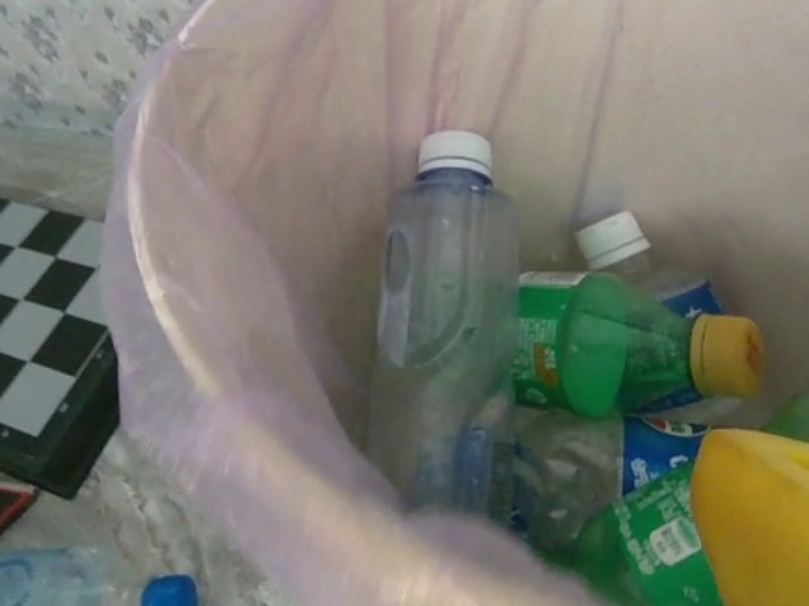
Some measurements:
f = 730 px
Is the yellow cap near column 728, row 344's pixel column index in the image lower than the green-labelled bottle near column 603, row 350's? no
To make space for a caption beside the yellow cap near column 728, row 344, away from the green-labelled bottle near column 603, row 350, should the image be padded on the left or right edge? right
